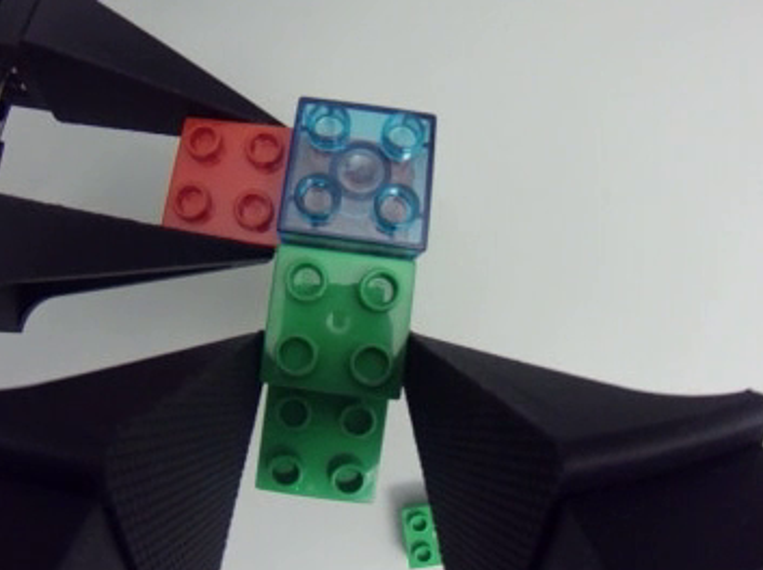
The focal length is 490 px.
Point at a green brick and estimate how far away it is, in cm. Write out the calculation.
Location: (331, 359)
Endpoints: (269, 313), (406, 331)
Size in the image = √((406 - 269)² + (331 - 313)²) = 138 px
Physical size ≈ 2.9 cm
Distance from the camera = focal length · physical size / size in the image = 490 · 2.9 / 138 = 10.3 cm
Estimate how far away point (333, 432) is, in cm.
10.5
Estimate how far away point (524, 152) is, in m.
0.282
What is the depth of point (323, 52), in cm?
35.1
